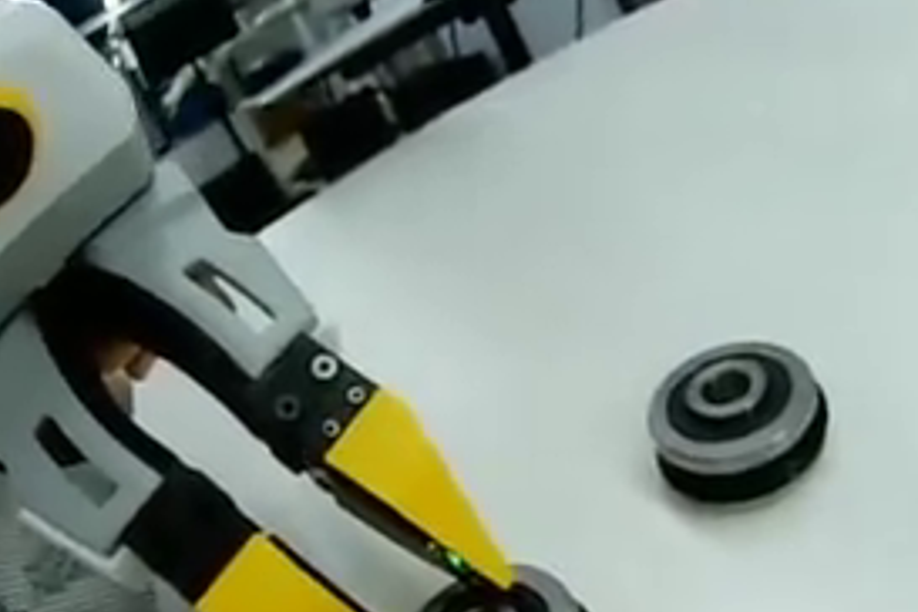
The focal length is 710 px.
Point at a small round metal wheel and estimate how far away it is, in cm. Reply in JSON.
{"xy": [744, 411], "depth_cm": 15.5}
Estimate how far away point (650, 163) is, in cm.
35.1
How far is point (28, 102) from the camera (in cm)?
10.8
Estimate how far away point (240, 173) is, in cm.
368.7
